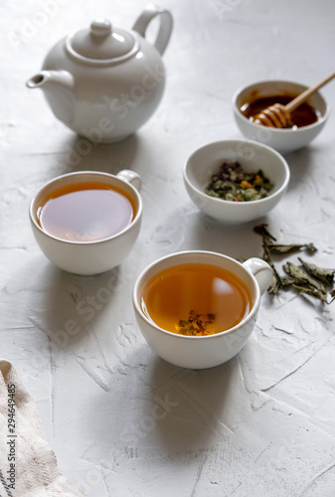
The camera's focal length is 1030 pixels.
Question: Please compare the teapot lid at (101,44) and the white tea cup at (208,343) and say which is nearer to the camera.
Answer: white tea cup

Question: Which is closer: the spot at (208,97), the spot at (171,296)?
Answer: spot at (171,296)

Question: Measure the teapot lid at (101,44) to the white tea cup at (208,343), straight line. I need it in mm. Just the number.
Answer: 405

